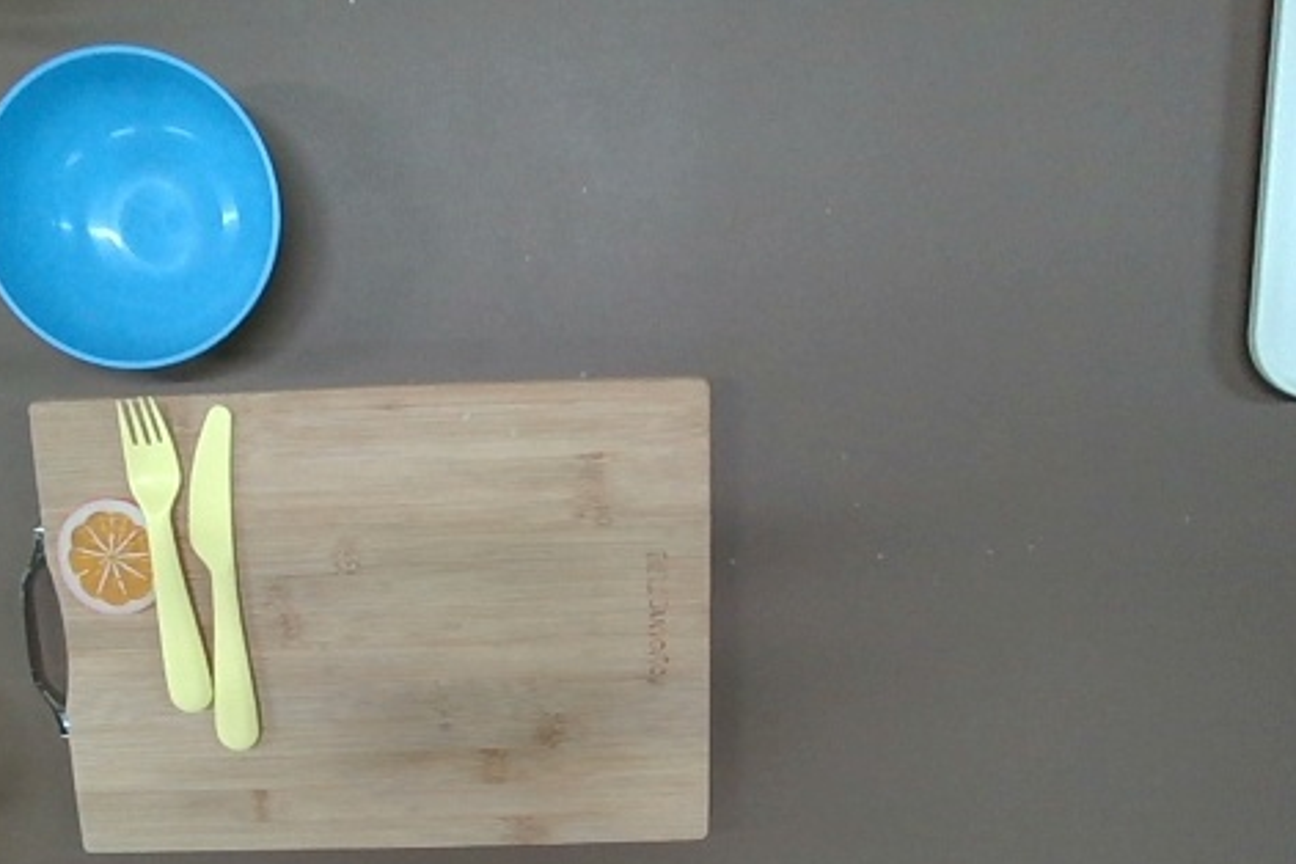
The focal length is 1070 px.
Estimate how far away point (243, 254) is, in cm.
48.5
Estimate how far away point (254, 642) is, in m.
0.535
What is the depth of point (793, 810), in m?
0.561
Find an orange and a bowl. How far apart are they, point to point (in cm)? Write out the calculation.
Orange: pixel (103, 540), depth ≈ 52.3 cm
Bowl: pixel (122, 196), depth ≈ 49.1 cm
Difference in the image plane ≈ 16.0 cm
Depth difference = 52.3 - 49.1 = 3.2 cm
Total distance = √(difference in the image plane² + depth difference²) = √(16.0² + 3.2²) = 16.3 cm
